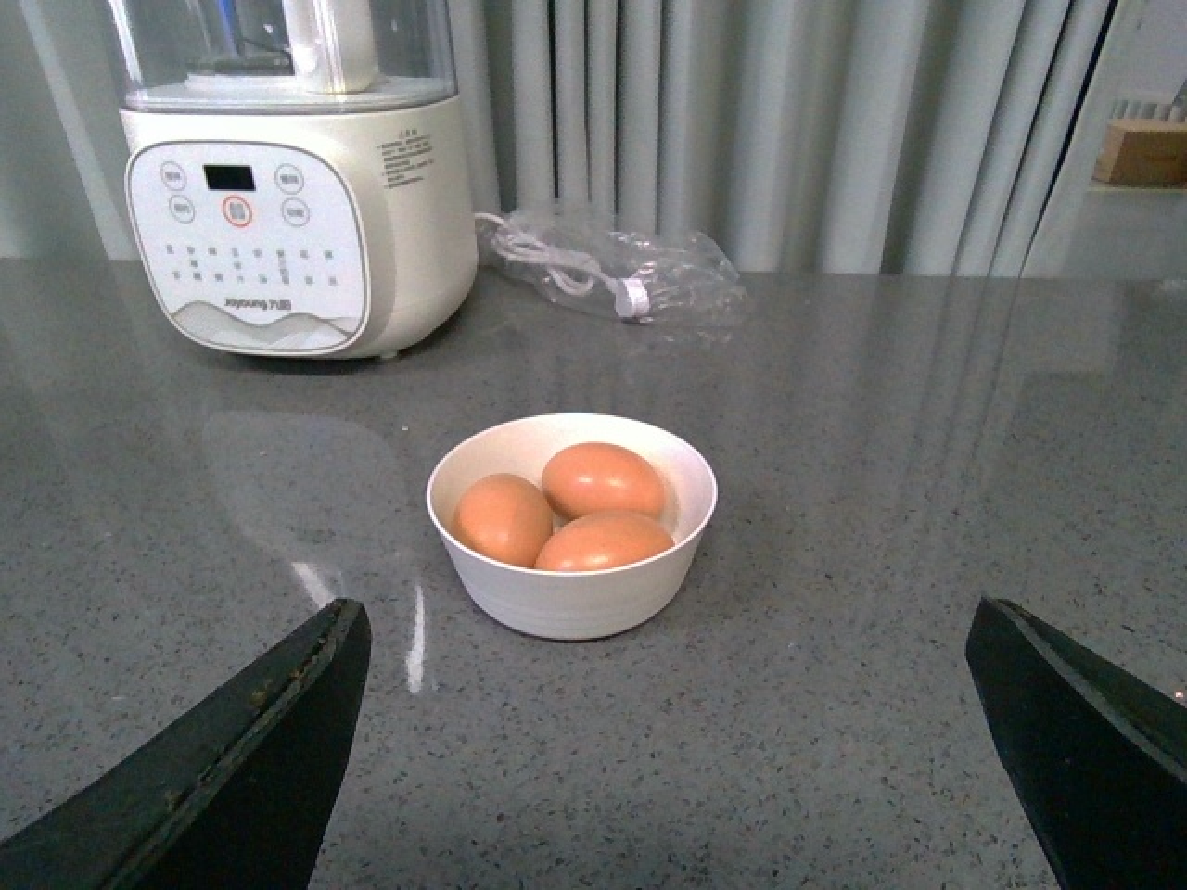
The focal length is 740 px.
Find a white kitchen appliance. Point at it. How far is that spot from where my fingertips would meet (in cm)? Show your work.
Where the fingertips would meet: at (652, 620), depth ≈ 10.0 cm
White kitchen appliance: at (299, 186), depth ≈ 42.5 cm
Ahead = object depth − fingertip depth = 42.5 − 10.0 = 32.5 cm
Right of the fingertips ≈ -17.9 cm
Down from the fingertips ≈ -17.8 cm
Straight-line distance = √(ahead² + right² + down²) = √(32.5² + (-17.9)² + (-17.8)²) = 41.2 cm
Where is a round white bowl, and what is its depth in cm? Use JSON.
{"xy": [612, 601], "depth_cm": 27.0}
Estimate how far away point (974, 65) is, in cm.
61.7
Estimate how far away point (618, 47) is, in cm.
62.2
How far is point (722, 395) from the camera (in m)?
0.479
